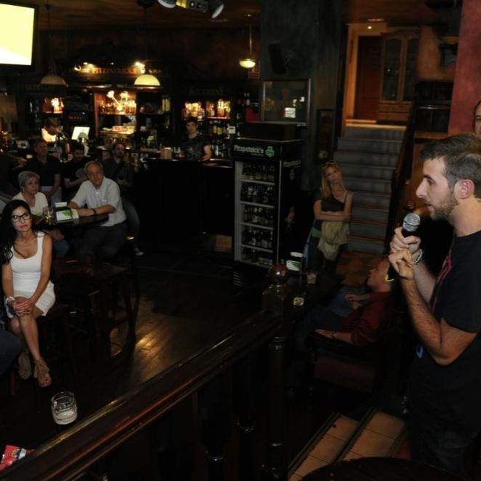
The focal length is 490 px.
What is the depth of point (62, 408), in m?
2.271
